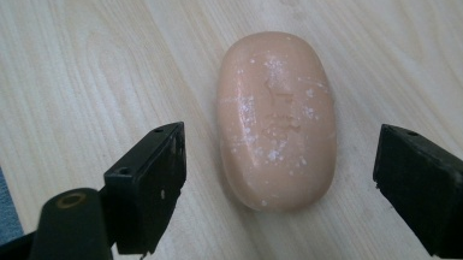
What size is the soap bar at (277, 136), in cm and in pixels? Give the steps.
Real span ~ 9.0 cm
Edges: (269, 31), (283, 209)
Apparent span = sqrt((283 - 269)**2 + (209 - 31)**2) = 179 px
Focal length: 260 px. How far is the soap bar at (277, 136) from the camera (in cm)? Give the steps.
Depth = focal length * real span / apparent span = 260 * 9.0 / 179 = 13.1 cm
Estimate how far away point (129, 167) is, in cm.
6.5
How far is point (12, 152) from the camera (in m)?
0.141
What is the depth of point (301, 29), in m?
0.160
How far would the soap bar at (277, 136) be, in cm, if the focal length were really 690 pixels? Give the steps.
Depth = focal length * real span / apparent span = 690 * 9.0 / 179 = 34.7 cm
